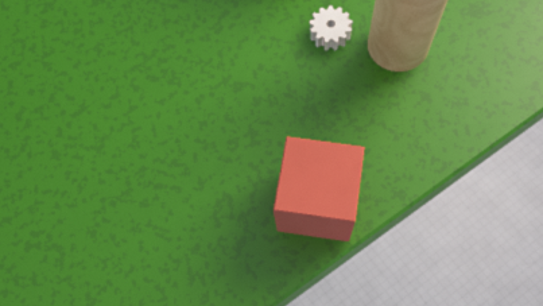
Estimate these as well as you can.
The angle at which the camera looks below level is 67°.
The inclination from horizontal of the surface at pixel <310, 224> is 90°.
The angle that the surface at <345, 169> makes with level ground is 0°.
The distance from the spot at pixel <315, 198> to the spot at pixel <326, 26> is 12.5 cm.
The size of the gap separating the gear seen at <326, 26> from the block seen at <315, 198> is 7.9 cm.
